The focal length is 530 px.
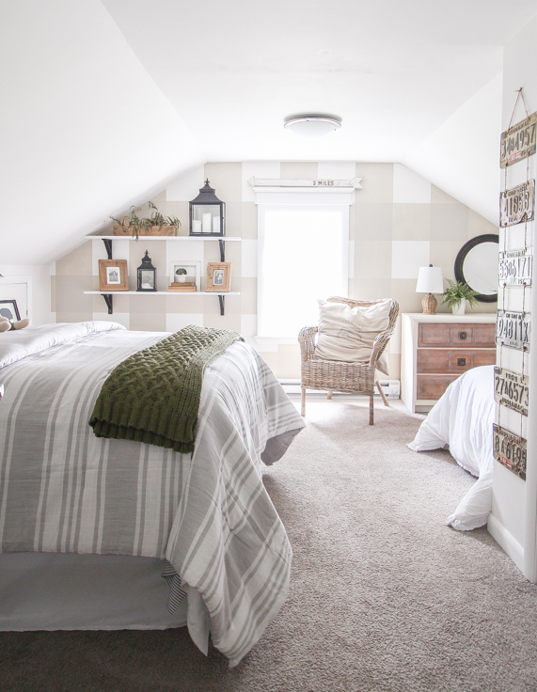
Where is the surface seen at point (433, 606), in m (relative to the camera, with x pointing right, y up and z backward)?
(0.58, -0.91, -1.91)

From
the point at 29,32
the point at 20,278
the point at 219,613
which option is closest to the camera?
the point at 219,613

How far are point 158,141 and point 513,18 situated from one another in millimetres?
2469

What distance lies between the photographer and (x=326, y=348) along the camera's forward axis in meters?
4.53

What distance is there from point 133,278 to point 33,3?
10.8 feet

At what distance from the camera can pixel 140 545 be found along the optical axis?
5.36 ft

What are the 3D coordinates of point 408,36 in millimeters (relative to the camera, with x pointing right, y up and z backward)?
(639, 1414, -2346)

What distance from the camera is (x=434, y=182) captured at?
4.89 m

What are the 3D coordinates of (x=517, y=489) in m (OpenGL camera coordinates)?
(1.01, -0.58, -2.17)

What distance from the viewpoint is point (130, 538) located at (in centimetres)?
164

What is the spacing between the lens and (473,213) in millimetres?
4963

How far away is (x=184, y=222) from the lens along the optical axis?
16.7 feet

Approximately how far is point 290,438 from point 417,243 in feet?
9.45

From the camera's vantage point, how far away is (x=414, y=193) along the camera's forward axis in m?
4.99

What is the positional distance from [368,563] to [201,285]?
344 centimetres

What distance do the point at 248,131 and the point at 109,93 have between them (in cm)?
138

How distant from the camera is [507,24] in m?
2.19

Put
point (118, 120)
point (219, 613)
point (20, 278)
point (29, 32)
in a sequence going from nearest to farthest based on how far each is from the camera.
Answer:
1. point (219, 613)
2. point (29, 32)
3. point (118, 120)
4. point (20, 278)

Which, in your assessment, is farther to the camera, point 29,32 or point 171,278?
point 171,278

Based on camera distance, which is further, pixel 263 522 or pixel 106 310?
pixel 106 310

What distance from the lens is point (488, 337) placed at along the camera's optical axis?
4411 millimetres

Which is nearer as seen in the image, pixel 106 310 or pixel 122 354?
pixel 122 354

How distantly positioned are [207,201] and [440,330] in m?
2.41
